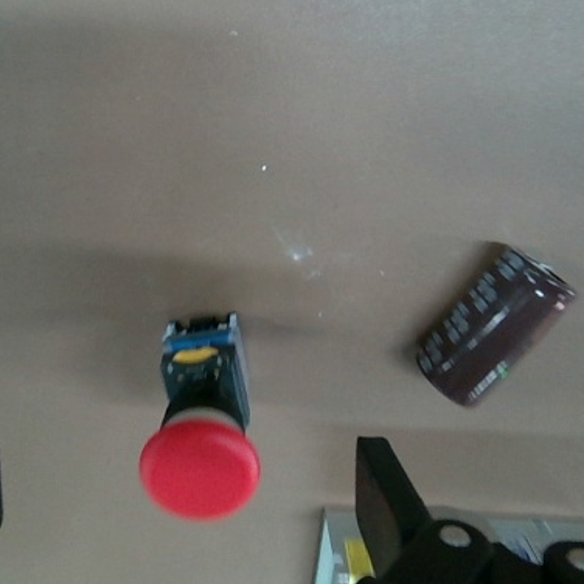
will need to grip the red button at (199, 466), how wide is it
(in millimeters) A rough figure will do. Say it as you would aloud.
Thirty-eight millimetres
the depth at the red button at (199, 466) in millimeters? A rough figure will do. Say it as you would aloud.
One hundred eighty-nine millimetres
